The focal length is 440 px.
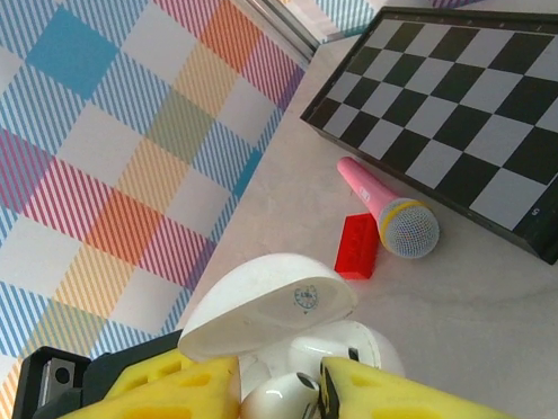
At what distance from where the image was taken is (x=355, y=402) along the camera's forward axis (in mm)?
69

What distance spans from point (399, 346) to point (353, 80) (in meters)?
0.322

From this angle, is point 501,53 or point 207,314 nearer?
point 207,314

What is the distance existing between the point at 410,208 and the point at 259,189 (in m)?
0.312

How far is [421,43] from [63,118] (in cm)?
45.8

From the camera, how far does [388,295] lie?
0.413m

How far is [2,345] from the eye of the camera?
57.2cm

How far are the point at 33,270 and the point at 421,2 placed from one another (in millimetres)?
626

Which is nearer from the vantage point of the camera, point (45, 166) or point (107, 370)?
point (107, 370)

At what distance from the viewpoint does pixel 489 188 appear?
343 millimetres

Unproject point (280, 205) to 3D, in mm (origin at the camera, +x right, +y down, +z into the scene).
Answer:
(2, -5, 605)

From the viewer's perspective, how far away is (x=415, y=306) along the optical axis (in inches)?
15.25

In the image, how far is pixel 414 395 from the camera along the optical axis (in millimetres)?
71

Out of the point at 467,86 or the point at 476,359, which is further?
the point at 467,86

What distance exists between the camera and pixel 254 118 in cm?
75.8

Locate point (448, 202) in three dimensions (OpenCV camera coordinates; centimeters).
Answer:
(14.1, -0.6, 37.0)

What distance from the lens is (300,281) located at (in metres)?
0.097

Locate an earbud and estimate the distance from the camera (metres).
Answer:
(280, 413), 0.087 metres
